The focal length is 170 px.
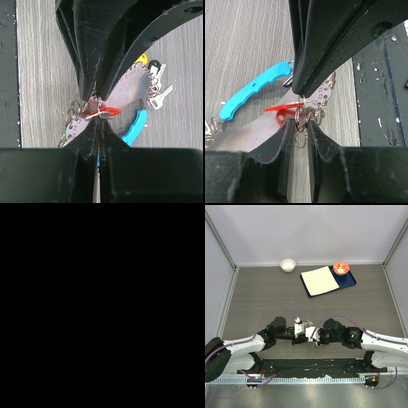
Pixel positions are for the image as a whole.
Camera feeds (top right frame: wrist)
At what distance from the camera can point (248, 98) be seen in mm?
244

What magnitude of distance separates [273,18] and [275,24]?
0.046 feet

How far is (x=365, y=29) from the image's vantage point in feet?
0.266

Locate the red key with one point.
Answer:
(281, 107)

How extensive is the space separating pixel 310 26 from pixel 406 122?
226 mm

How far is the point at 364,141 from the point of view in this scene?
0.233m

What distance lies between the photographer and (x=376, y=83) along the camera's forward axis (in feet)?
0.887

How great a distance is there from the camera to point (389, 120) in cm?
24.8

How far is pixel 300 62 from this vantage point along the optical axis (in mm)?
120

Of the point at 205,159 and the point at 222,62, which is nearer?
the point at 205,159

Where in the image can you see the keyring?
(253, 89)

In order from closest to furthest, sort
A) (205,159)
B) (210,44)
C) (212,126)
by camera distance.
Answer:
(205,159), (212,126), (210,44)

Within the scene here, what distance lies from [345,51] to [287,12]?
10.45 inches

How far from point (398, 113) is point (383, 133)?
40mm

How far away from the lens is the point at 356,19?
0.251 feet

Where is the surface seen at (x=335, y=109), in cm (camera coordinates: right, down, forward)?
(4.2, 1.2, 24.8)

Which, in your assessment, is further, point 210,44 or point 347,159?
point 210,44

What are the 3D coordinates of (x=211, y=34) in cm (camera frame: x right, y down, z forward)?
(-15.8, -11.2, 28.4)

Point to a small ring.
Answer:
(302,129)

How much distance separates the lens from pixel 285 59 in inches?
10.81

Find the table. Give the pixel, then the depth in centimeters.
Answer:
(216, 34), 28.4 centimeters
